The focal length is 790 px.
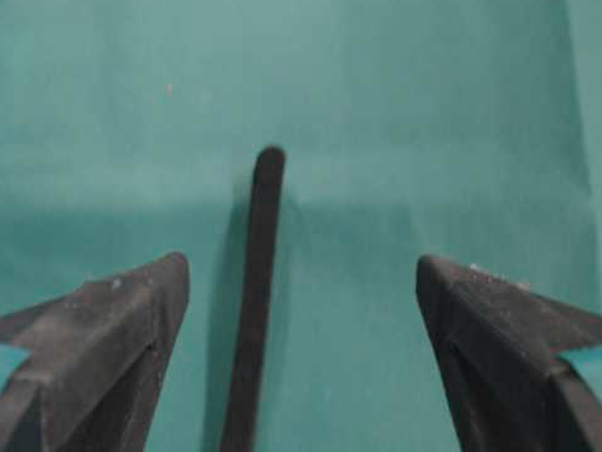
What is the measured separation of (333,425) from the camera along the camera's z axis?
304 millimetres

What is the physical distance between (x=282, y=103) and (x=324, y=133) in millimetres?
24

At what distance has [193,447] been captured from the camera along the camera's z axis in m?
0.30

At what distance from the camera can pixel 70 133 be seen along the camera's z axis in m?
0.35

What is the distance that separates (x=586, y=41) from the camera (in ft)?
1.18

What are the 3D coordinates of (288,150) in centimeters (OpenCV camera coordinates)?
(-0.5, -3.3, 34.6)

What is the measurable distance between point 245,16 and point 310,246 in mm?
118

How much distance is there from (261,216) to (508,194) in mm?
104

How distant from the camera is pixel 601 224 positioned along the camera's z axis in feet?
1.08

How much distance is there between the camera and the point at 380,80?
358mm

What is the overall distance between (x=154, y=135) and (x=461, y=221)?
138 mm

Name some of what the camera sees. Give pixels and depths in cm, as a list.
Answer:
- Velcro [256,319]: 31.1 cm

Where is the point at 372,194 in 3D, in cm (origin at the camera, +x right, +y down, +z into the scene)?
(3.1, -1.3, 33.7)

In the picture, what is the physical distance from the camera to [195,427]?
0.30 metres

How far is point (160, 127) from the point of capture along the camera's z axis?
35.2 cm
